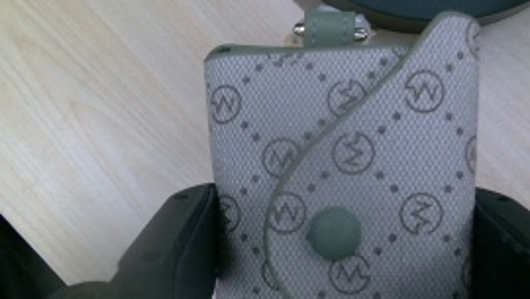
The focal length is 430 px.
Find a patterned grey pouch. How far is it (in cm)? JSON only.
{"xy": [342, 122], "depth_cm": 8.1}
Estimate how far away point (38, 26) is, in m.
0.195
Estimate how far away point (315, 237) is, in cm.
8.2
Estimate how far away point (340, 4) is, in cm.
16.0
